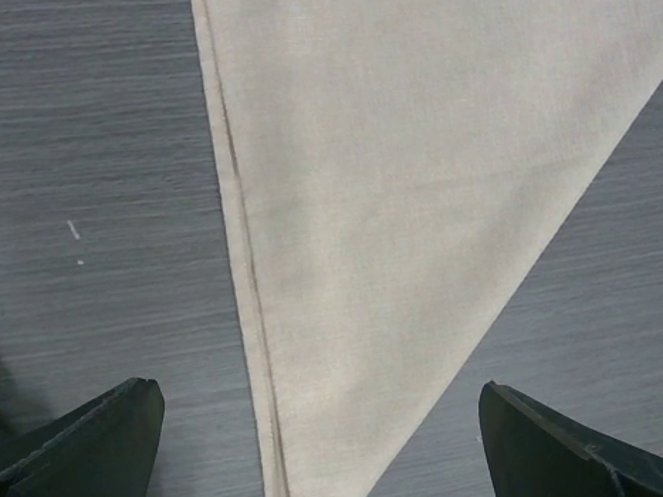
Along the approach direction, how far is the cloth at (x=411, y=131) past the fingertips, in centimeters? 21.4 centimeters
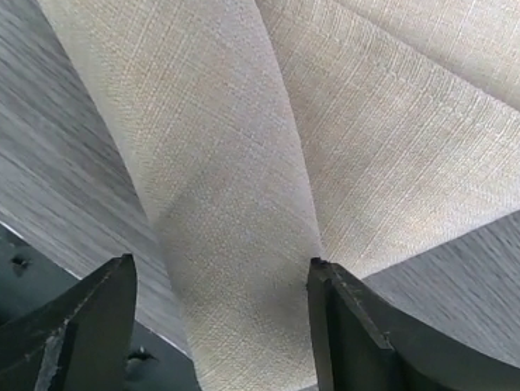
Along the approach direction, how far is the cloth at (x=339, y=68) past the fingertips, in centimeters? 5.7 centimeters
